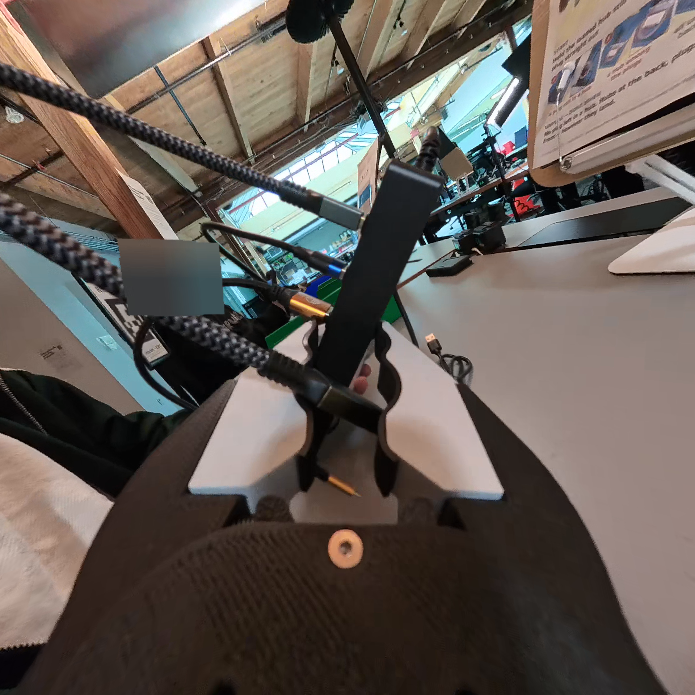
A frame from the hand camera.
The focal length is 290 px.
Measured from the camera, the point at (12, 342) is 3257 mm away.
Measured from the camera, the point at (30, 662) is 171 mm away.
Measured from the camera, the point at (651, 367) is 217 mm away.
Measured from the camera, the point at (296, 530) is 52 mm away.
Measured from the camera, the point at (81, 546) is 245 mm away.
